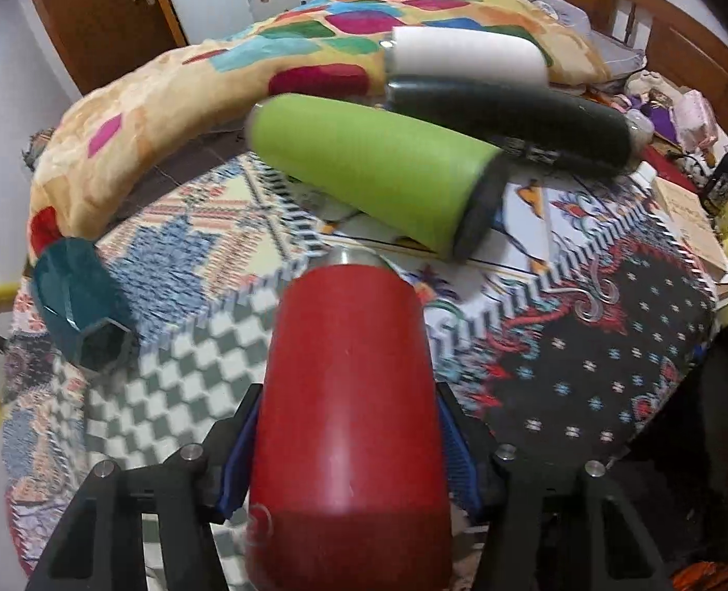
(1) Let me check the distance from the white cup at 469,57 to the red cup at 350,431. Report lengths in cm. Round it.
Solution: ~26 cm
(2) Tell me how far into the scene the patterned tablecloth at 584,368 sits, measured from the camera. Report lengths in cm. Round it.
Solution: ~13 cm
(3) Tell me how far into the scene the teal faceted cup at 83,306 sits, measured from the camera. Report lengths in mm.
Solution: ~135 mm
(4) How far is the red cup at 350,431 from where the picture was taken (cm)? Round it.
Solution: ~7 cm
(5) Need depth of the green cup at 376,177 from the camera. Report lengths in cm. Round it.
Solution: ~15 cm
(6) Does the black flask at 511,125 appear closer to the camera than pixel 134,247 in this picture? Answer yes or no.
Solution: yes
